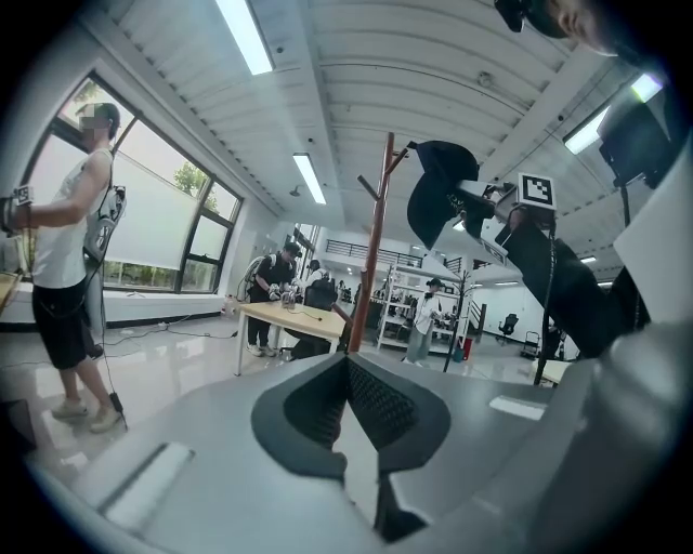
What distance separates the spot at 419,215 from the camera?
0.31 m
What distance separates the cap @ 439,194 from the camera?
0.28 m
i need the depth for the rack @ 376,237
0.46 m
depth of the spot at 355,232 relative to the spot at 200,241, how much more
1.73 m
